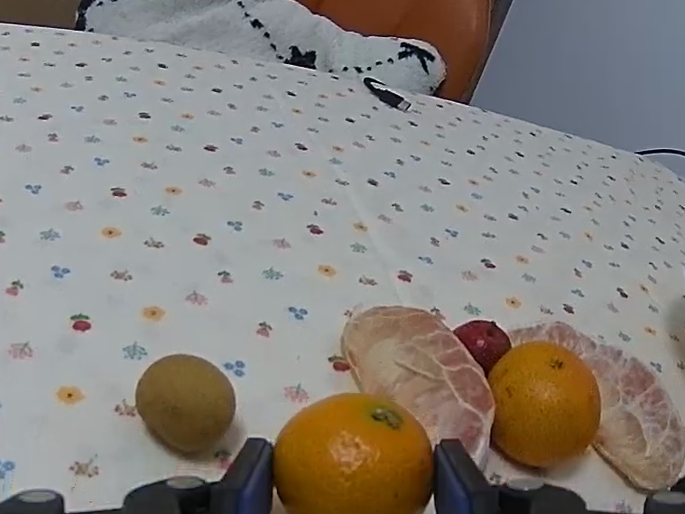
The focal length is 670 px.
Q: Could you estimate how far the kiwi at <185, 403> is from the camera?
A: 0.170 m
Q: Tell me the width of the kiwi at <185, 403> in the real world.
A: 0.027 m
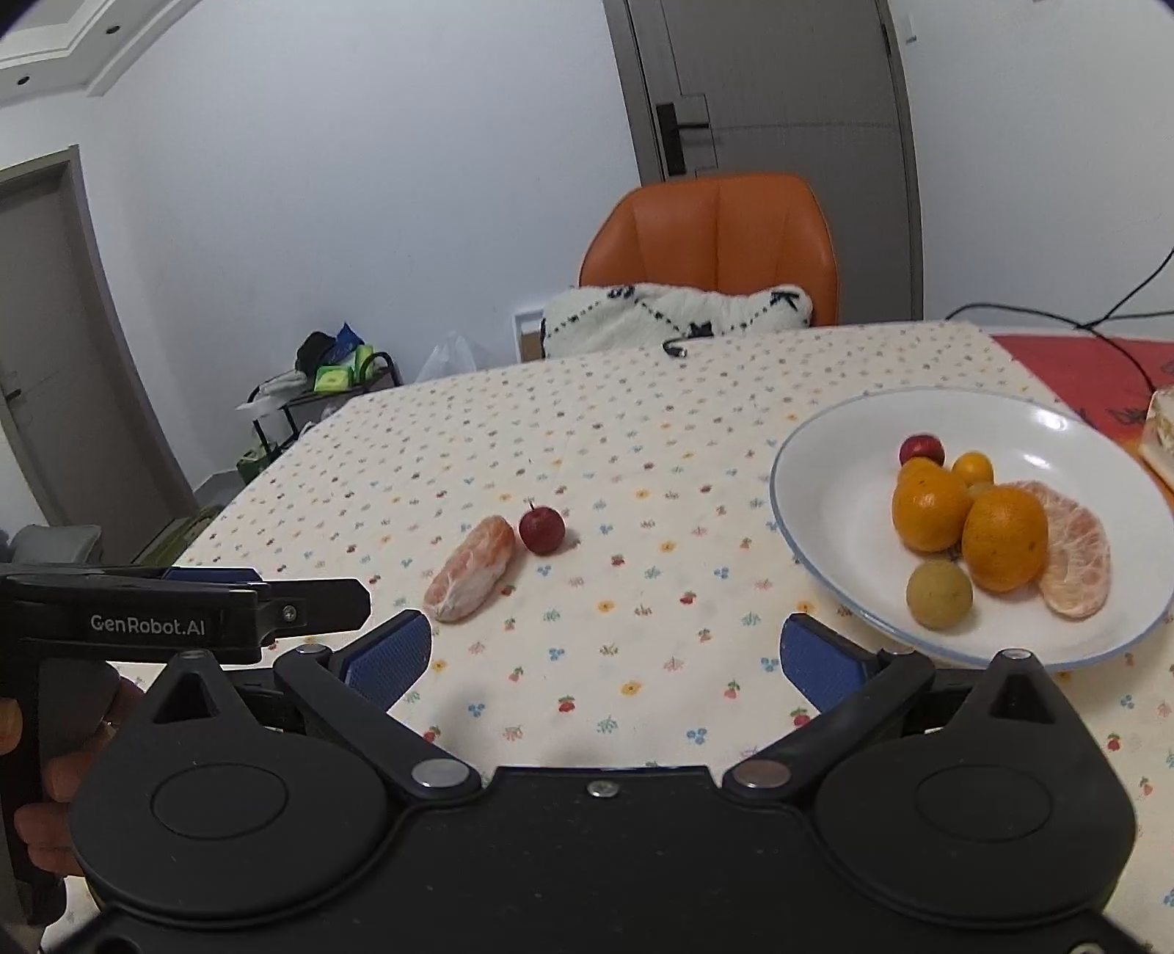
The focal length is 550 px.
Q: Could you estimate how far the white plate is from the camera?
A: 0.258 m
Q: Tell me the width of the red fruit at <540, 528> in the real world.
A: 0.024 m
